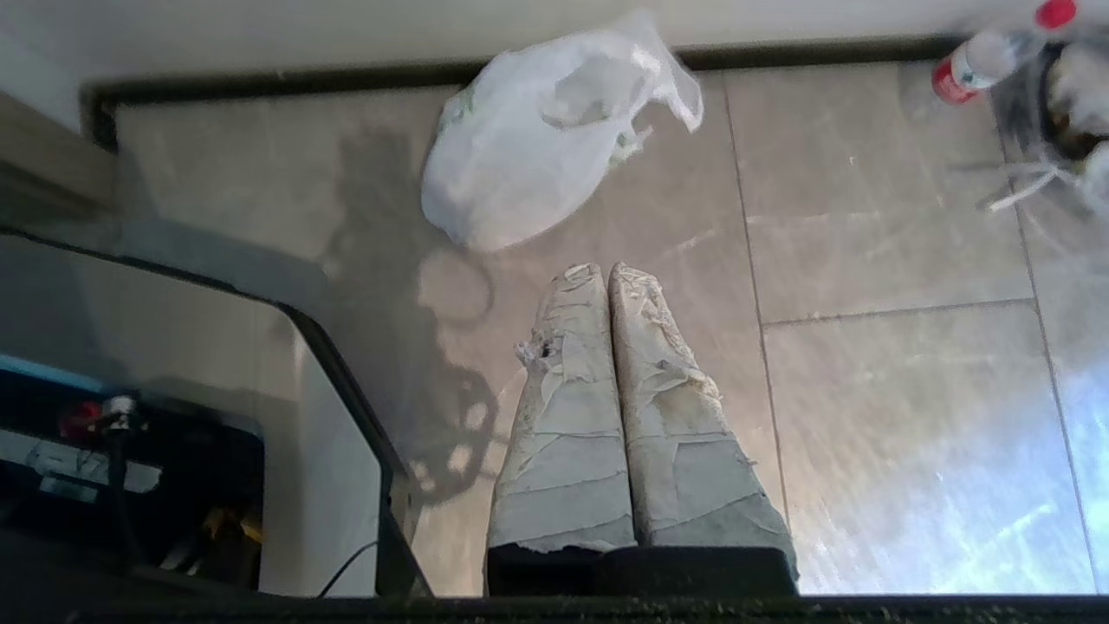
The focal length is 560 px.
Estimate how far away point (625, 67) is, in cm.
43.6
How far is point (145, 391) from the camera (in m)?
0.438
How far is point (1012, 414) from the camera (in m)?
0.761
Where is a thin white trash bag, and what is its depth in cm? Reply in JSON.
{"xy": [537, 131], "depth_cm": 51.0}
